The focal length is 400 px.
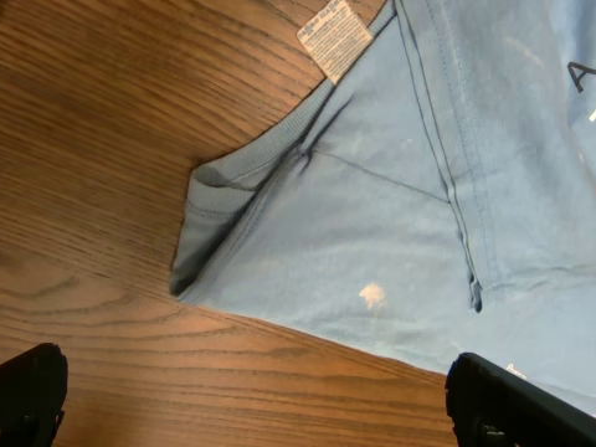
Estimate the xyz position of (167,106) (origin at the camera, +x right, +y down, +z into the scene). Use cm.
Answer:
(-6.1, -5.5, 18.3)

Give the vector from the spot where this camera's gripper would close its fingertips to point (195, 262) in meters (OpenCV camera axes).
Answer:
(-0.045, -0.013, 0.117)

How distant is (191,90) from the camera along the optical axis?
7.21 inches

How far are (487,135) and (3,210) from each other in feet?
0.807

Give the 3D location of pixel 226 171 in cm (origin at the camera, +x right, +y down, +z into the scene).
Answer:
(-3.6, -2.5, 19.8)

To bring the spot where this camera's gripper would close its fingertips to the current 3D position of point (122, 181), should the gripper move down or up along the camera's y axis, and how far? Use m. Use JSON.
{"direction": "up", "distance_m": 0.055}

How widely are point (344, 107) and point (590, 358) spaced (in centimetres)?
25.5

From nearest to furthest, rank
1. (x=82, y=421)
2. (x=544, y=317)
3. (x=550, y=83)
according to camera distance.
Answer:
1. (x=550, y=83)
2. (x=82, y=421)
3. (x=544, y=317)

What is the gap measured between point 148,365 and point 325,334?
10.9 centimetres

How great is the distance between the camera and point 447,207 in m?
0.227

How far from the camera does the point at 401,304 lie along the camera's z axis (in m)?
0.247

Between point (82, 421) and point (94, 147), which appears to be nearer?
point (94, 147)

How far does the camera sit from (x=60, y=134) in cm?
17.9

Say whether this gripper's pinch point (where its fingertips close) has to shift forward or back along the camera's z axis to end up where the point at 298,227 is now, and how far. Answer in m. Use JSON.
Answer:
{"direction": "forward", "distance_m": 0.120}

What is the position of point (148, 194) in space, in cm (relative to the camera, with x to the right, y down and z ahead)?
(-7.5, -1.5, 19.7)

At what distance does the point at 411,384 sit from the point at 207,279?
0.526 feet

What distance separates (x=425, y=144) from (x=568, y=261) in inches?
4.90

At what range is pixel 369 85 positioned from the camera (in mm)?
194

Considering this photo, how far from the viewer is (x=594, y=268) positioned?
10.38 inches

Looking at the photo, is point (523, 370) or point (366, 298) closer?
point (366, 298)

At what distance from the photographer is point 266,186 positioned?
20.1cm

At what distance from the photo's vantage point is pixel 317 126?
193mm

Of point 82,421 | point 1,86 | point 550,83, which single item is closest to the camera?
point 1,86

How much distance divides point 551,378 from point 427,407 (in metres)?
0.090

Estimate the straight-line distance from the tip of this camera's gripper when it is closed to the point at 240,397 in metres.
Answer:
0.182

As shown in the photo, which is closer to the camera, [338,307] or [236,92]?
[236,92]

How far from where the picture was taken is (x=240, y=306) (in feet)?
0.741
